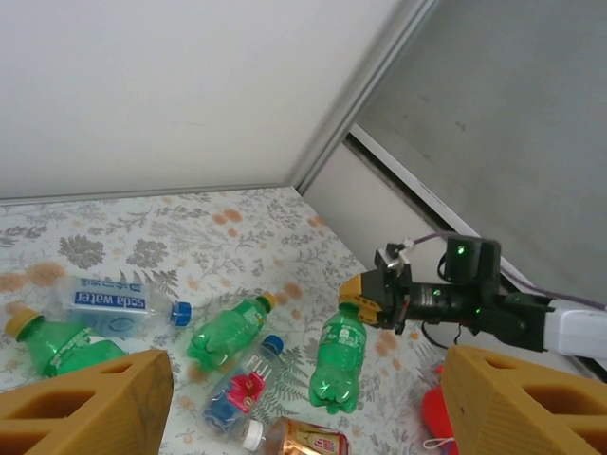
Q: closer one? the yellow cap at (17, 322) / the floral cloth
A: yellow cap
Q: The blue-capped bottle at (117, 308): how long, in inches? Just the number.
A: 6.2
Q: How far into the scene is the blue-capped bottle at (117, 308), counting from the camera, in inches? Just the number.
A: 16.8
